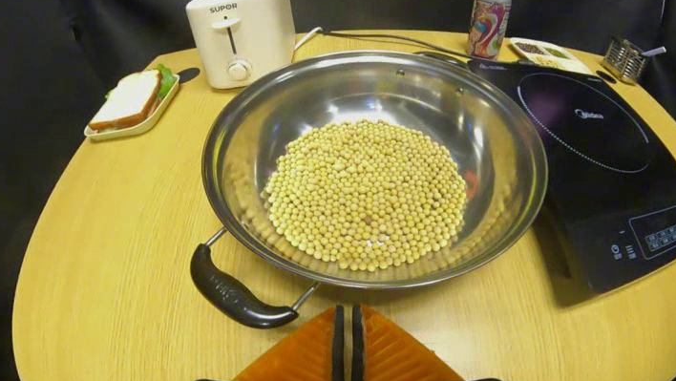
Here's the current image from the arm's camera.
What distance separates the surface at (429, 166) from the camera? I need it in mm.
Roughly 269 mm.

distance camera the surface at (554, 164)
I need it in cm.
I'd say 21.6 cm.

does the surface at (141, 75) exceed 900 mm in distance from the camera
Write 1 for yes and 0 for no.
0

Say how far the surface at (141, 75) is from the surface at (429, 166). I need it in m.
It comes to 0.471 m.

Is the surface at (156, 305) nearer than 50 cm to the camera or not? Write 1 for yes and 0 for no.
1

